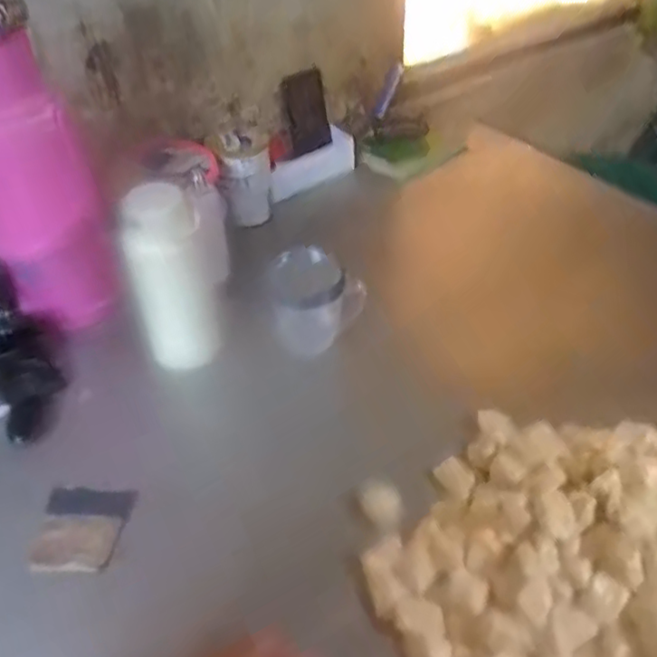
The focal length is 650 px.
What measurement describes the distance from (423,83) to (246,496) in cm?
90.0

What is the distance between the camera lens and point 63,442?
0.726m

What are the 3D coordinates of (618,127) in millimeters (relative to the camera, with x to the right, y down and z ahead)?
(779, -541, 1737)

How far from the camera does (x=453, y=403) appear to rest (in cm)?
87.6

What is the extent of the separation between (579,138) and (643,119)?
0.230m

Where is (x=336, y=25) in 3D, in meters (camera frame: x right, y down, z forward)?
(0.013, -0.511, 1.092)

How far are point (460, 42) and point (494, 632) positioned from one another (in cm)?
135.4

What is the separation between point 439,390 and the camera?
862mm

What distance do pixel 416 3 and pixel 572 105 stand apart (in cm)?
50.5

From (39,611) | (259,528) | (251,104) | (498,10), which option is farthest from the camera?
(498,10)

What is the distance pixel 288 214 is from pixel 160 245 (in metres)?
0.382

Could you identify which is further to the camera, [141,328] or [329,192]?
[329,192]

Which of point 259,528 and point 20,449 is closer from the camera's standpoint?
point 20,449

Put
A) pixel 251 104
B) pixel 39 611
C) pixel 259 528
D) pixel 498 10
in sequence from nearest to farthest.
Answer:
pixel 39 611 < pixel 259 528 < pixel 251 104 < pixel 498 10

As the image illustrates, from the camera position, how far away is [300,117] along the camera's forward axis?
3.792 feet

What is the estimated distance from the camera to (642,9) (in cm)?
156.1

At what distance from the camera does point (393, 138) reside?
1.323 meters

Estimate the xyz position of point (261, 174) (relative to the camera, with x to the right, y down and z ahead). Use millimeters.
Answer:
(-103, -239, 1003)

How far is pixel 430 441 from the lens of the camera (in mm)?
895

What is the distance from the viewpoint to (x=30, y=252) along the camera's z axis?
0.751m

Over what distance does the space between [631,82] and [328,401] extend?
136.5 cm

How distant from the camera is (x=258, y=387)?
0.818 m

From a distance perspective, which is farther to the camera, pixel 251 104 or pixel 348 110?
pixel 348 110
